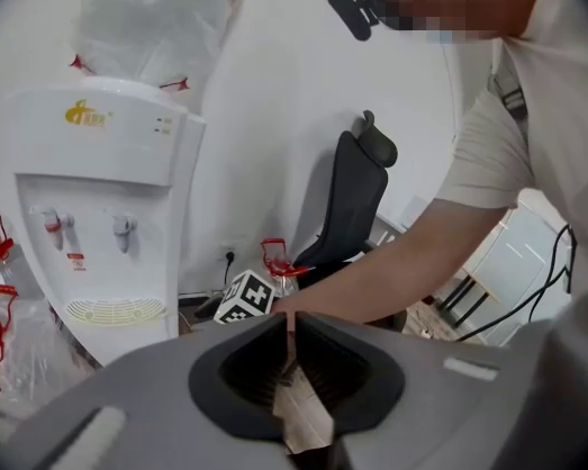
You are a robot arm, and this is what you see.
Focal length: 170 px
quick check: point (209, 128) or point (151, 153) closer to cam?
point (151, 153)
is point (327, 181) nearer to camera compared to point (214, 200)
no
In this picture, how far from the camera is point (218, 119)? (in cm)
39.9 cm
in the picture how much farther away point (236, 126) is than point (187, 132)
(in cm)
27.1 cm
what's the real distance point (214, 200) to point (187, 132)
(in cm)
40.3 cm
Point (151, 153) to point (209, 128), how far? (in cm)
32.5 cm
